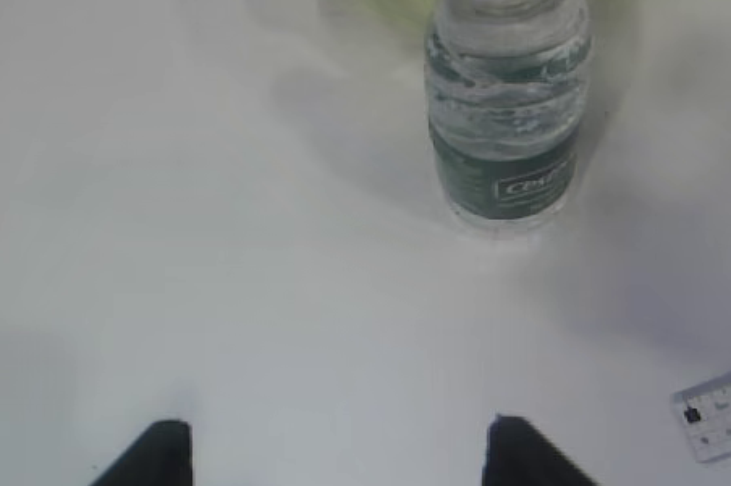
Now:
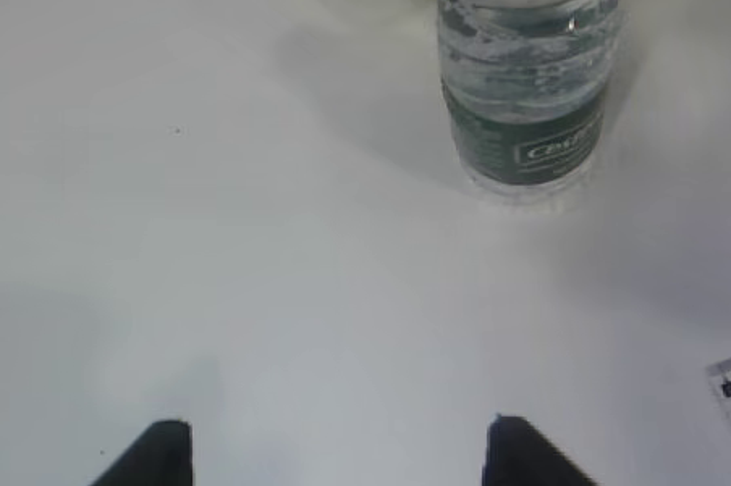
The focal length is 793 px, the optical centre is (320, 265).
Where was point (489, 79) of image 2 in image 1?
[471, 119]
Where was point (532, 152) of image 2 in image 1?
[511, 188]
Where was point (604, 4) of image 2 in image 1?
[574, 54]
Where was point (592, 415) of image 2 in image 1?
[564, 438]
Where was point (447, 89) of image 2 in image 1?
[433, 128]
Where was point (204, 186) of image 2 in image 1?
[201, 214]
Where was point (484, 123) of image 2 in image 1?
[466, 160]
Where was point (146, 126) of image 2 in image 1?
[147, 157]
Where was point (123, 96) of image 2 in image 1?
[127, 128]
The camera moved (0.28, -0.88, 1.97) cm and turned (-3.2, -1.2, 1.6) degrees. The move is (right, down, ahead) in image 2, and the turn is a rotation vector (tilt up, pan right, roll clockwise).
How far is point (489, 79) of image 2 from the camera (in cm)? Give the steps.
Same point in image 1: (471, 119)
Lens distortion: small
With the camera's turn undone = (471, 119) rotated by (3.2, 1.2, -1.6) degrees = (485, 67)
Shift in y = 67 - 79 = -12 px
Pixels from centre = 67 - 265 = -198 px
Depth = (focal length * move down - pixels from centre * move ahead) / shift = (793 * (-0.88) - (-198) * 1.97) / (-12) = (-697.84 - (-390.06)) / (-12) = -307.78 / (-12) = 25.6 cm
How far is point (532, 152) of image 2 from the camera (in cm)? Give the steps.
Same point in image 1: (511, 188)
Lens distortion: small
With the camera's turn undone = (511, 188) rotated by (3.2, 1.2, -1.6) degrees = (527, 137)
Shift in y = 137 - 152 = -15 px
Pixels from centre = 137 - 265 = -128 px
Depth = (focal length * move down - pixels from centre * move ahead) / shift = (793 * (-0.88) - (-128) * 1.97) / (-15) = (-697.84 - (-252.16)) / (-15) = -445.68 / (-15) = 29.7 cm
